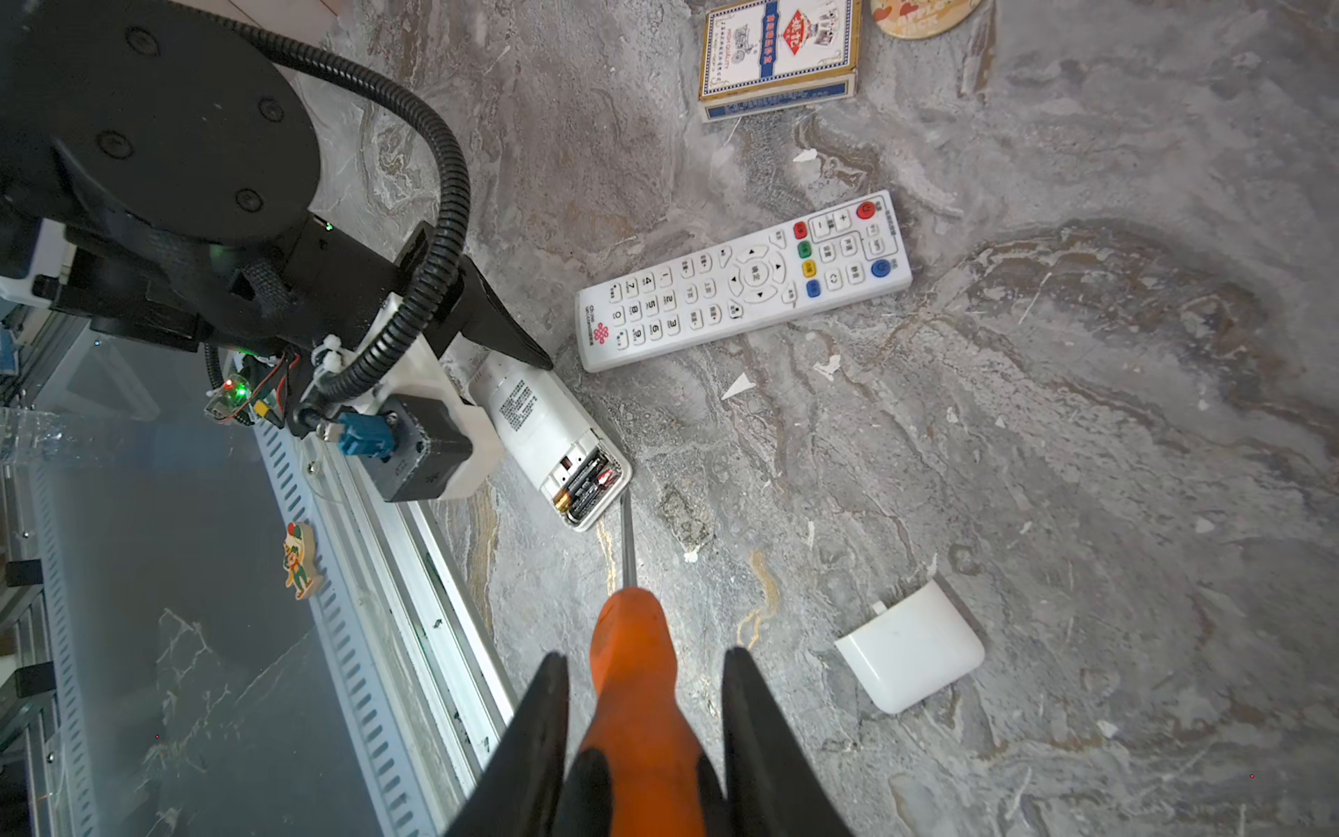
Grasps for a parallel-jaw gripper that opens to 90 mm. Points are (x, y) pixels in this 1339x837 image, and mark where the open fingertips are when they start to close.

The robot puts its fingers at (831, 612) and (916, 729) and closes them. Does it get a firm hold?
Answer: Yes

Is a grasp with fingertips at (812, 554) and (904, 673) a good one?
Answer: No

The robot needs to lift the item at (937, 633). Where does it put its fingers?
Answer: [[859, 578], [953, 711]]

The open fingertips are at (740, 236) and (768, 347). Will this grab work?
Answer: Yes

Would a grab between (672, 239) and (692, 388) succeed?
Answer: Yes

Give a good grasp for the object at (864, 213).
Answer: [[715, 241], [738, 359]]

